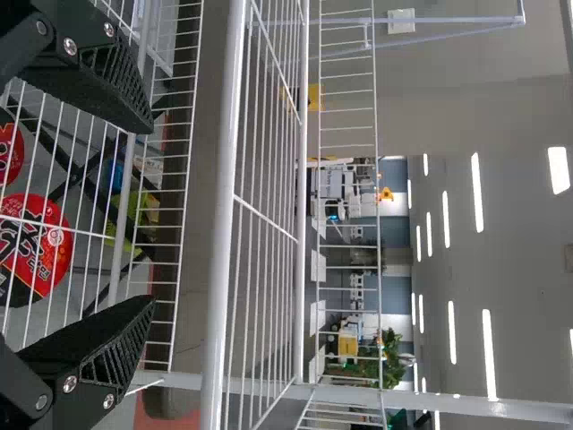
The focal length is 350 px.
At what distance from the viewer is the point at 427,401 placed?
389 millimetres

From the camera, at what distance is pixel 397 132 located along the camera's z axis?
6.266 ft
